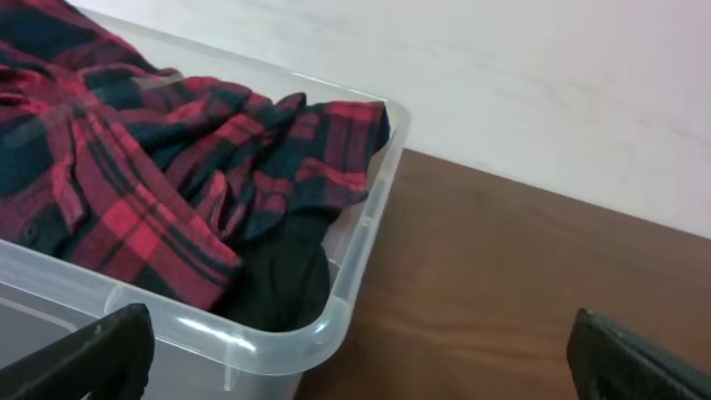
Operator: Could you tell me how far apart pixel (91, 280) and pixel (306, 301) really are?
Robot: Estimated: 9.7 cm.
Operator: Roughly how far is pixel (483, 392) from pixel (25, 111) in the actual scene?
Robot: About 34.1 cm.
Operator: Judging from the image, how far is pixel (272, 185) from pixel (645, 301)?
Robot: 41.5 cm or so.
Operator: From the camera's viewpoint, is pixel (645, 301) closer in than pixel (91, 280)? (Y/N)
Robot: N
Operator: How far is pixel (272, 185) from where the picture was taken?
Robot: Approximately 24.0 cm.
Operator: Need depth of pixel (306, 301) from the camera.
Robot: 21.0 cm or so.
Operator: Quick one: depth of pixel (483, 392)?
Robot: Looks like 30.0 cm.
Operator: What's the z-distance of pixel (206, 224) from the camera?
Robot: Close to 19.5 cm.
